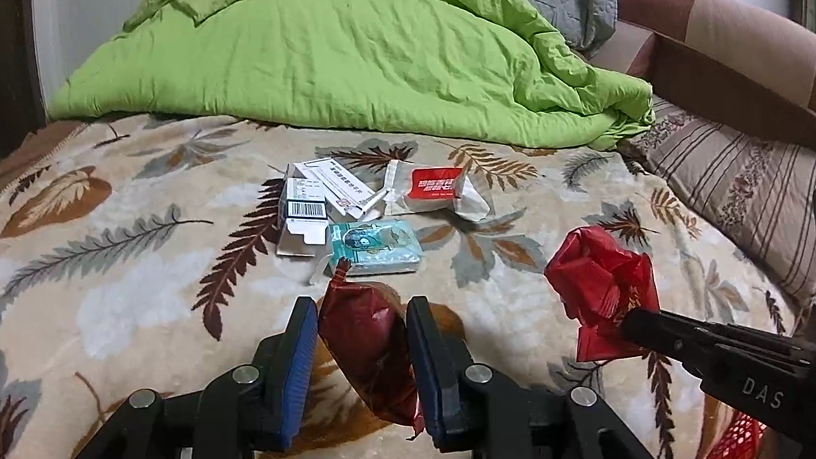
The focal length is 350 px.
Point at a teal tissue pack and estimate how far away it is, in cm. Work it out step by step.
Position in the image: (373, 247)
Edge pixels: (331, 250), (419, 245)
Size in the image = √((419 − 331)² + (250 − 245)²) = 88 px
Physical size ≈ 7.5 cm
Depth = focal length × physical size ÷ size in the image = 350 × 7.5 ÷ 88 = 29.8 cm
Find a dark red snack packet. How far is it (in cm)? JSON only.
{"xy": [371, 344], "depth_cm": 10.3}
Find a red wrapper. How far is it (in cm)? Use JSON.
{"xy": [602, 287], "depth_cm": 14.8}
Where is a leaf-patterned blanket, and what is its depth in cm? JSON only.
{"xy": [125, 293], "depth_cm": 22.5}
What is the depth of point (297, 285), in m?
0.266
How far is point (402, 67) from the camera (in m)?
0.597
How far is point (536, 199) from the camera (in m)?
0.396
